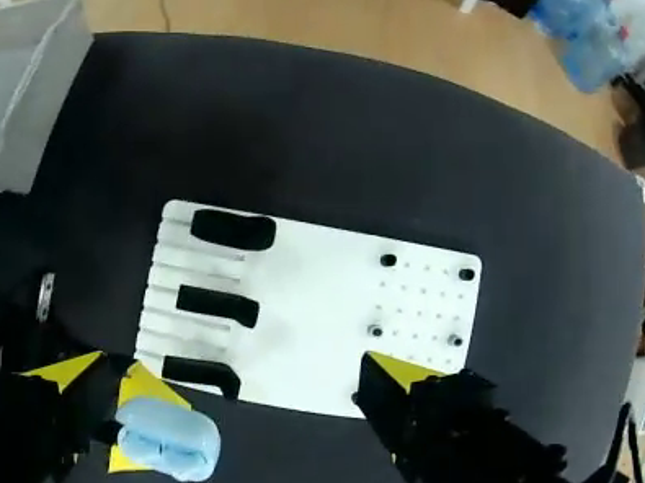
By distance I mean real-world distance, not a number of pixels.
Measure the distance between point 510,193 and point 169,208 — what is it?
34.1 cm

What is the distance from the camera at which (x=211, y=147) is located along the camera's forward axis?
300mm

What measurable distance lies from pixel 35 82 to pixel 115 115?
0.097m

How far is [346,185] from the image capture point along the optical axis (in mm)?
309

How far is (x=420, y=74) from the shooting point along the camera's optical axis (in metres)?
0.336

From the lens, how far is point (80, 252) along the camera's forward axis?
27.1 cm

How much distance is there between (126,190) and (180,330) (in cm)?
14.2

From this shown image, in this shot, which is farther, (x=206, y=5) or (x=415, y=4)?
(x=415, y=4)

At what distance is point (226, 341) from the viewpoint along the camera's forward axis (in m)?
0.271

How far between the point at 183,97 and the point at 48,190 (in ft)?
0.579

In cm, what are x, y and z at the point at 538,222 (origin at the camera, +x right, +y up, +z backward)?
(24.4, 1.9, -33.1)

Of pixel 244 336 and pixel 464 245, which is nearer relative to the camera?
pixel 244 336

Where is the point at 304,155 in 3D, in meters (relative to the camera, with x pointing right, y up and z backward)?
(-0.015, 0.078, -0.308)

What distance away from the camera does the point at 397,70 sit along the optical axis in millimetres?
333

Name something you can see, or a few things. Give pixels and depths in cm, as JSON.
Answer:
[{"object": "case", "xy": [172, 444], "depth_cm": 12.0}, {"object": "board", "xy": [397, 297], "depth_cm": 29.4}]

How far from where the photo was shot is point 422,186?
0.317 metres

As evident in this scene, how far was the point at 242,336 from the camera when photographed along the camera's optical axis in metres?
0.273

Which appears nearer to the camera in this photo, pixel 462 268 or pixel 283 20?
pixel 462 268
